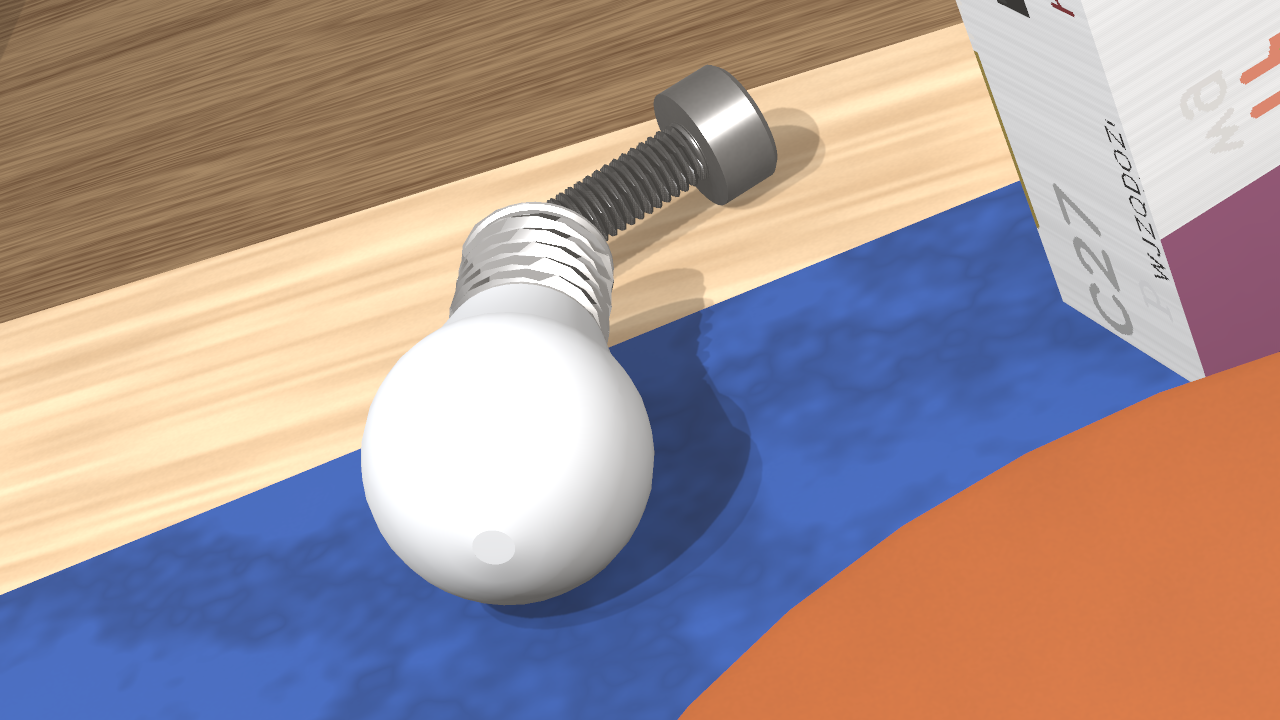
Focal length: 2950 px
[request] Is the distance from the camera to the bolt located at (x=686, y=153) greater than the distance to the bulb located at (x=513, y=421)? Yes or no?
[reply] yes
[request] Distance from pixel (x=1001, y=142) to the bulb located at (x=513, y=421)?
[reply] roughly 12.7 centimetres
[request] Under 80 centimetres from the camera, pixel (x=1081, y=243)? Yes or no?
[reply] yes
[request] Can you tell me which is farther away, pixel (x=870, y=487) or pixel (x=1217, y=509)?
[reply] The farther one is pixel (x=870, y=487).
